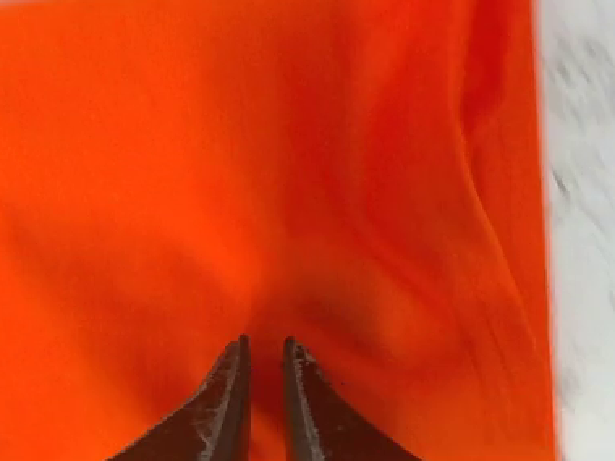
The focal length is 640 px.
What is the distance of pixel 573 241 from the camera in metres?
0.16

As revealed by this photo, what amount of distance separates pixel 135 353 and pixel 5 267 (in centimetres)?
3.8

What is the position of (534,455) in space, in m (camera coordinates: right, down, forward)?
(0.057, 0.057, 0.158)

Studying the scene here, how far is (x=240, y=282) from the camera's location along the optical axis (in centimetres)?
15.0

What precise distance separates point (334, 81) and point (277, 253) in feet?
0.14

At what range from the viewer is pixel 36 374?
0.15 meters

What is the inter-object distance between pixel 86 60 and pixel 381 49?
0.07m

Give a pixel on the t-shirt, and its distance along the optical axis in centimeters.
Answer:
(83, 204), 14.8 centimeters

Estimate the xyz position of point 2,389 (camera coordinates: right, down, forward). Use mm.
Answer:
(-76, 40, 151)

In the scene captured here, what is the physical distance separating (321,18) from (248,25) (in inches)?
0.64

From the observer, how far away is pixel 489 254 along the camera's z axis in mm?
150

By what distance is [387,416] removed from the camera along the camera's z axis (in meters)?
0.15

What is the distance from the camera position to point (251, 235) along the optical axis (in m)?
0.15

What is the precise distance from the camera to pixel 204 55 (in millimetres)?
145

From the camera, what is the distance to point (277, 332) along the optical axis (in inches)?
5.99
